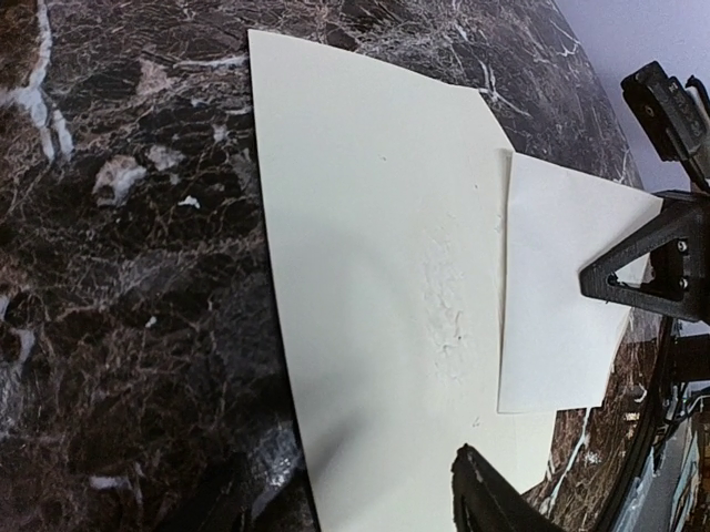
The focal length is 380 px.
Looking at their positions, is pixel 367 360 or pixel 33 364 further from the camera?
pixel 367 360

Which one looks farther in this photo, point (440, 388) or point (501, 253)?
point (501, 253)

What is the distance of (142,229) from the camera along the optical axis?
93 mm

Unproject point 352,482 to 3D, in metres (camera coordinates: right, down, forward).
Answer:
(0.002, 0.071, 0.113)

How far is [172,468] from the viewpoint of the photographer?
3.35 inches

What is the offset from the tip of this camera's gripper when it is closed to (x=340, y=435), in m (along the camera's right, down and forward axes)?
(-0.004, -0.001, 0.021)

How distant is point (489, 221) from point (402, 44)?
0.099 metres

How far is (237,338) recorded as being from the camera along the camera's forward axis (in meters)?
0.103

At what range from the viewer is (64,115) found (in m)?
0.083

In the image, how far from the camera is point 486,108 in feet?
0.653

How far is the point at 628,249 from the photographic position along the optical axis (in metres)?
0.164

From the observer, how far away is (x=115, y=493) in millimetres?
75

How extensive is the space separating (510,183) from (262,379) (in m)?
0.158

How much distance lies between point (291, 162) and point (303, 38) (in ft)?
0.198

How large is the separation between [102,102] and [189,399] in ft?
0.295

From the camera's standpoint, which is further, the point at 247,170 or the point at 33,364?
the point at 247,170

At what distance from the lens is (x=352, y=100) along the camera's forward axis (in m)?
0.142

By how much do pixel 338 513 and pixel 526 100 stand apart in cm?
27.5

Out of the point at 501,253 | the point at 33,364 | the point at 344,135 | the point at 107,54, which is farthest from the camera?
the point at 501,253

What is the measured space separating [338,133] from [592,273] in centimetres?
15.1

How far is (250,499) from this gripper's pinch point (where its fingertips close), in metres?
0.033

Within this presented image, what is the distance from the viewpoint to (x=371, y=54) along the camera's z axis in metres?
0.155

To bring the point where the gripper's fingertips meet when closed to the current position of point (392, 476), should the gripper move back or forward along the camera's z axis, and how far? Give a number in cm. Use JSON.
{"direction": "forward", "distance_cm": 2.9}

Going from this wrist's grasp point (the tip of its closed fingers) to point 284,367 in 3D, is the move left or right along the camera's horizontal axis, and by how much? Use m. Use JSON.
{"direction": "left", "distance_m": 0.020}

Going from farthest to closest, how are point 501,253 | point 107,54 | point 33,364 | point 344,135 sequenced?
1. point 501,253
2. point 344,135
3. point 107,54
4. point 33,364

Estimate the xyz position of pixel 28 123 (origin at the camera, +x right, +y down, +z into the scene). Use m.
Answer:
(-0.091, -0.041, 0.077)

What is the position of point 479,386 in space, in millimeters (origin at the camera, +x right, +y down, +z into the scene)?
(58, 51, 152)
